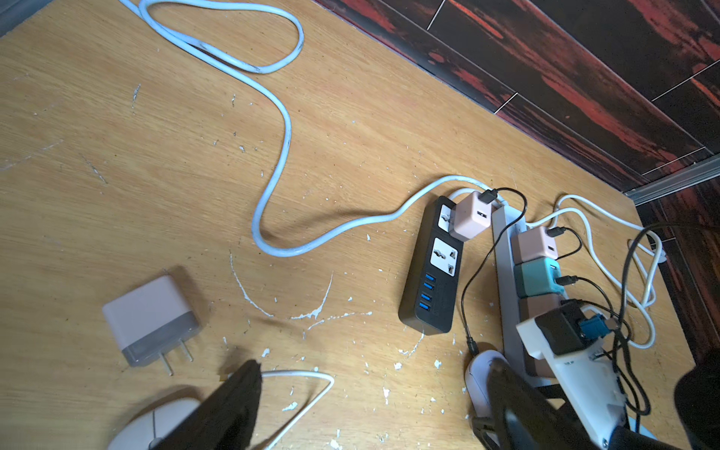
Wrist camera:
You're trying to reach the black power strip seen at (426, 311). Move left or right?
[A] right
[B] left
A
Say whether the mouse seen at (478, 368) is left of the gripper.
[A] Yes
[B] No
B
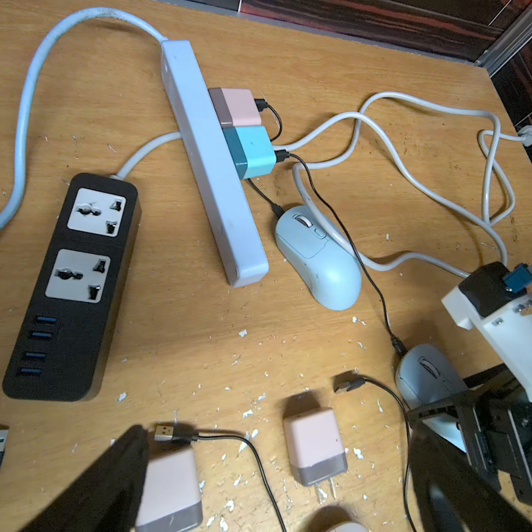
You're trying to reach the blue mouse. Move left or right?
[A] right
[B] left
A
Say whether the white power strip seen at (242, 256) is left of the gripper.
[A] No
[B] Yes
B
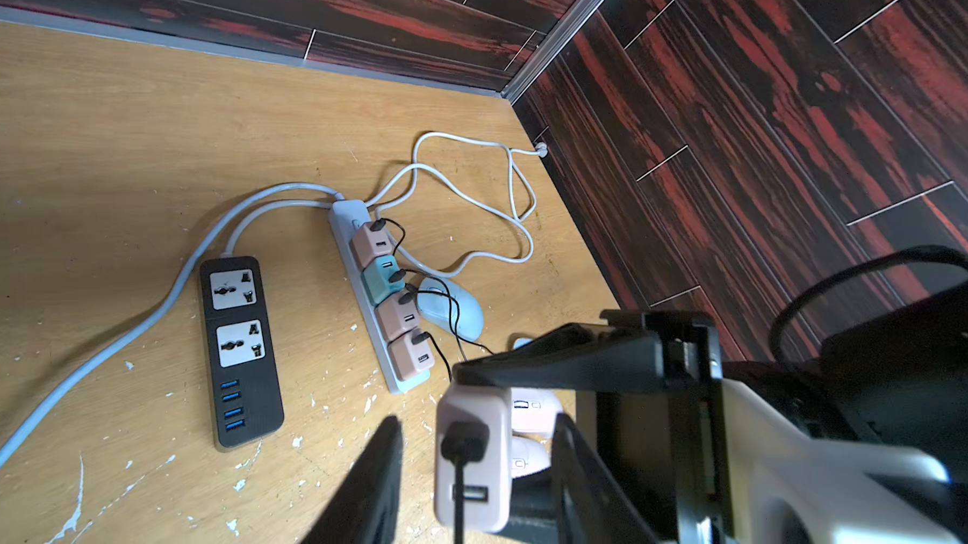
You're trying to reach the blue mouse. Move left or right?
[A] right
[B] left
B
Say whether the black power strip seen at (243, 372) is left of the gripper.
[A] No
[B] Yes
B
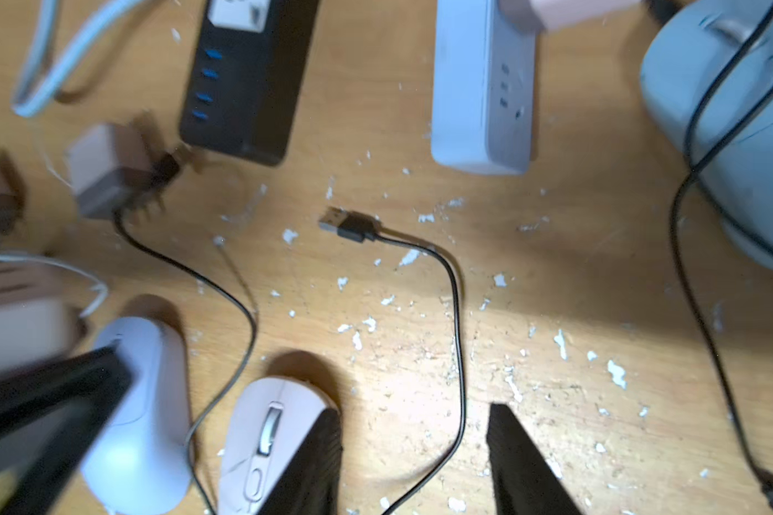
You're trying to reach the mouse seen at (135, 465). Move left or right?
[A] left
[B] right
A
